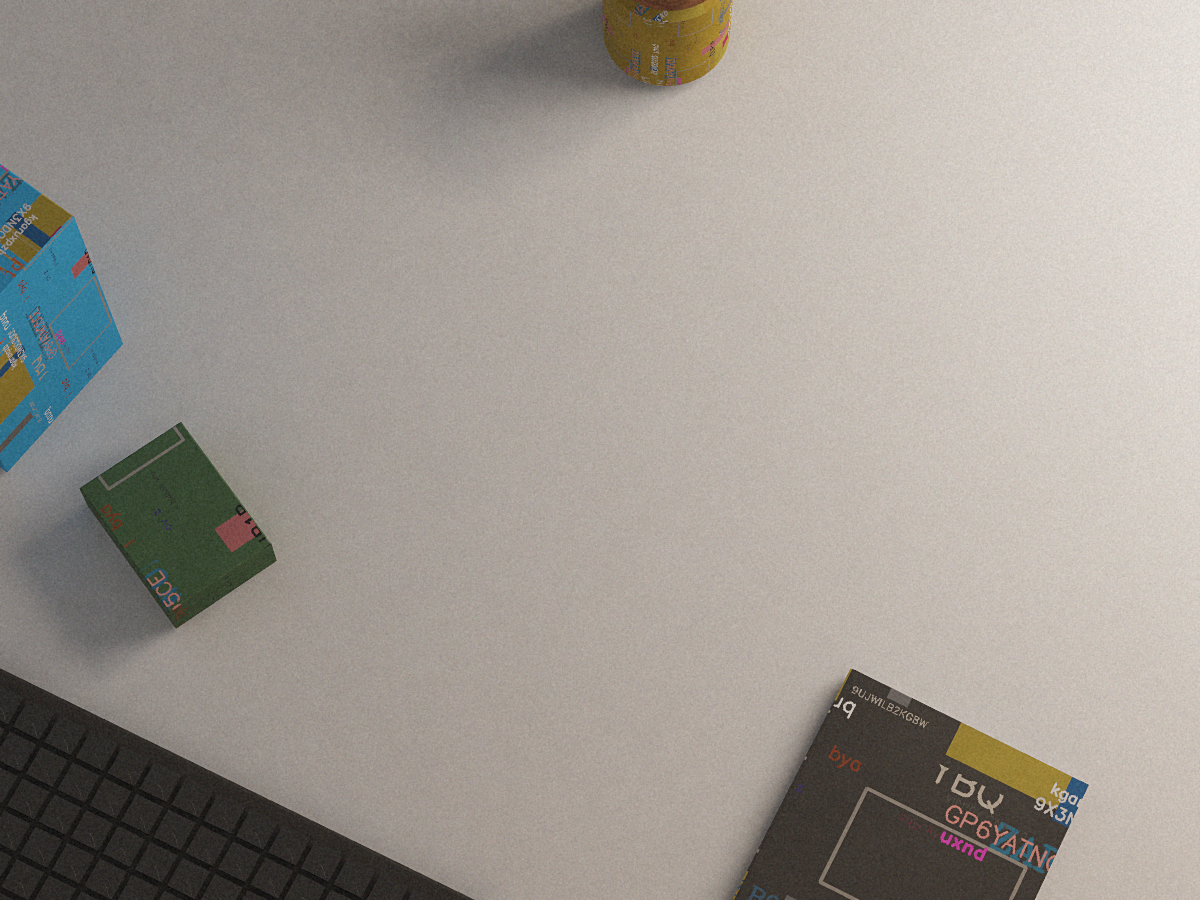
Operator: From where this photo was taken, how far away is the box at [178, 524], in metres? Tell me briefly.
Robot: Close to 1.50 metres.
Operator: Estimate the camera's range to the spot at [1086, 626]. [metres] Tell me briefly.
Robot: Somewhere near 1.51 metres.
Operator: Depth estimate for the spot at [806, 880], please. [metres] Tell me briefly.
Robot: 1.45 metres from the camera.
Operator: Is the spot at [17, 584] less than 3 metres out from the lens?
Robot: yes
Operator: What's the range from the camera to the spot at [663, 9], in metres? Answer in a sentence.
Robot: I'd estimate 1.56 metres.
Operator: Quick one: depth of the spot at [908, 853], in metres? Answer in a sentence.
Robot: It's 1.45 metres away.
Operator: What depth would a depth sensor at the camera report for the spot at [220, 492], in metres? Tell me briefly.
Robot: Somewhere near 1.51 metres.
